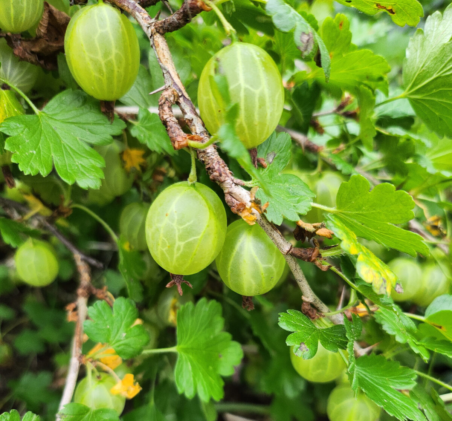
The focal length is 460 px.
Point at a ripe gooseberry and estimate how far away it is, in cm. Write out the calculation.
Location: (244, 92)
Endpoints: (232, 43), (257, 145)
Span in pixels = √((257 - 232)² + (145 - 43)²) = 105 px
Actual span ≈ 2.4 cm
Depth = focal length × actual span / span in pixels = 460 × 2.4 / 105 = 10.5 cm
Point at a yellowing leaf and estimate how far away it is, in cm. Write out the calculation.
Location: (364, 258)
Endpoints: (329, 217), (390, 292)
Span in pixels = √((390 - 329)² + (292 - 217)²) = 97 px
Actual span ≈ 2.1 cm
Depth = focal length × actual span / span in pixels = 460 × 2.1 / 97 = 10.0 cm
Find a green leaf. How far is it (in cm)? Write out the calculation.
Location: (203, 350)
Endpoints: (202, 298), (205, 401)
Span in pixels = √((205 - 202)² + (401 - 298)²) = 103 px
Actual span ≈ 3.1 cm
Depth = focal length × actual span / span in pixels = 460 × 3.1 / 103 = 13.8 cm
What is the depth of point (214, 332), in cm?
14.1
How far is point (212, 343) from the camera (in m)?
0.140
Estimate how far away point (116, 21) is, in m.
0.113
